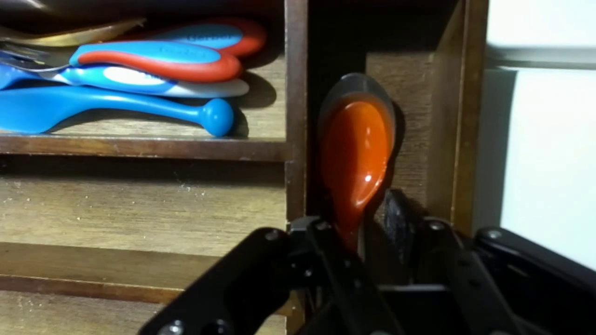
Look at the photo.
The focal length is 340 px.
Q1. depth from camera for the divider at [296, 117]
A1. The z-distance from the camera to the divider at [296, 117] is 14.3 cm.

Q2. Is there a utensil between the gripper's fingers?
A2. Yes, the gripper's fingers are around a utensil.

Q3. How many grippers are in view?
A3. One

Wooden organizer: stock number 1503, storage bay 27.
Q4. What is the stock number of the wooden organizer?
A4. 1503

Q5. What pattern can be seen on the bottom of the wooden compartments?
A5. Wood grain

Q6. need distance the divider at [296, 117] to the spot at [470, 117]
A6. The spot at [470, 117] lies at a distance from the divider at [296, 117] of about 7.0 cm.

